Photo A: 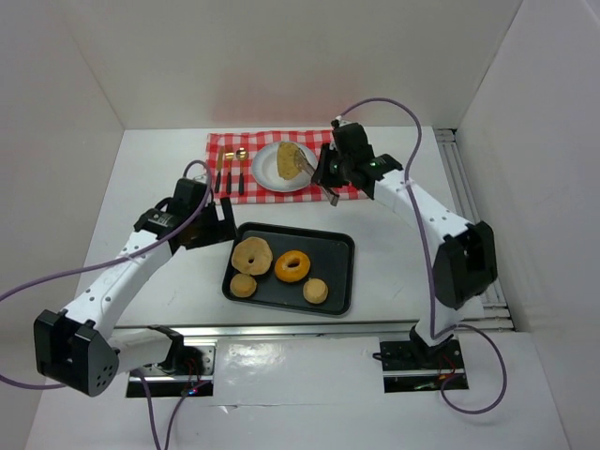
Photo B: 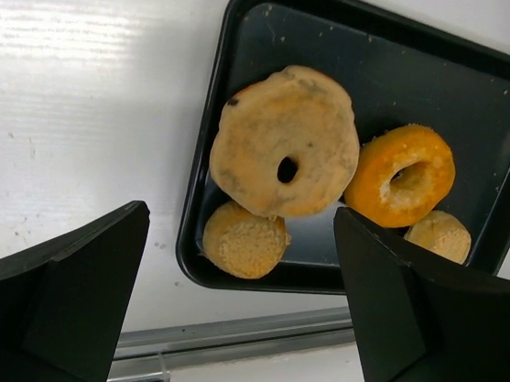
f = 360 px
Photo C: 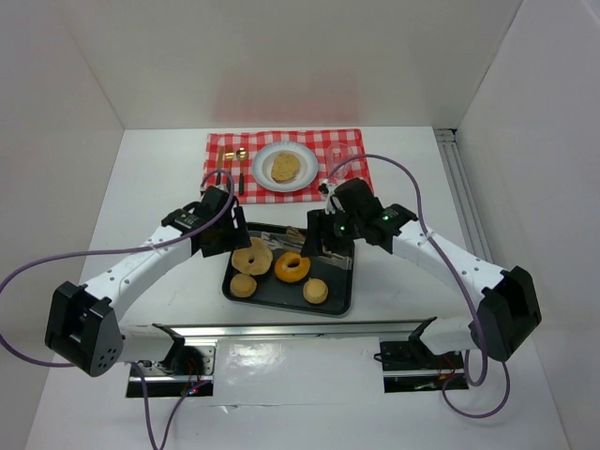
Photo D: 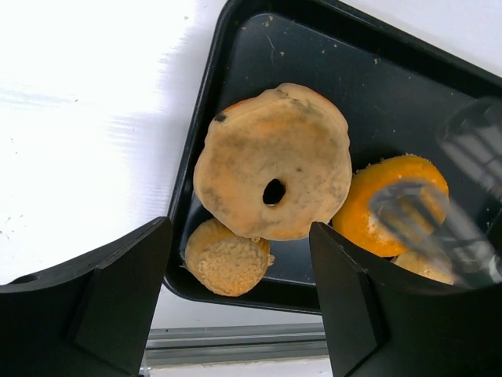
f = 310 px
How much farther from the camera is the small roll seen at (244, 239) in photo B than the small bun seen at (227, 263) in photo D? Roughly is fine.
39 mm
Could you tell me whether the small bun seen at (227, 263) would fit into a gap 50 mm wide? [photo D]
no
